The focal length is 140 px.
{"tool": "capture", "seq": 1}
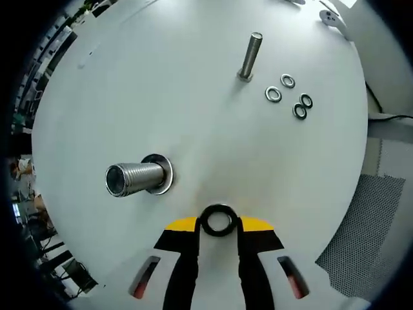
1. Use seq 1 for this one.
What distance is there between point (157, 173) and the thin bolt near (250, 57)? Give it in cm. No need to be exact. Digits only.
12
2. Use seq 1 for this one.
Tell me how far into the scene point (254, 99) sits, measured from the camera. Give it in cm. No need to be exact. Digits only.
12
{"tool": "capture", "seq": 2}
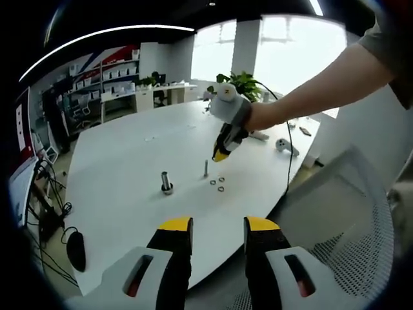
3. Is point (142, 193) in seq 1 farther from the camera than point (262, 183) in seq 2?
no
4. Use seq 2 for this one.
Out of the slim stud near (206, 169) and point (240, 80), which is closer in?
slim stud near (206, 169)
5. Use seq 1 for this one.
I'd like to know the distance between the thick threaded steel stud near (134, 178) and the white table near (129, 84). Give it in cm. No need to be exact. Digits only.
13
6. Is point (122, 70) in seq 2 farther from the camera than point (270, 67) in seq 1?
yes
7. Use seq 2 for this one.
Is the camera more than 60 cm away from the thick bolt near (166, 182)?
no
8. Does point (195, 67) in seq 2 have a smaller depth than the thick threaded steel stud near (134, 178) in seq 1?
no
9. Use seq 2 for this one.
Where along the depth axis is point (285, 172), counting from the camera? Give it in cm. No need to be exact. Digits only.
48
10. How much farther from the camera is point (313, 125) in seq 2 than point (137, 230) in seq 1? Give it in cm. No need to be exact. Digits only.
109
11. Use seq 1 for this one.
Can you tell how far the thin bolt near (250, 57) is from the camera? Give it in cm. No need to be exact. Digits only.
9
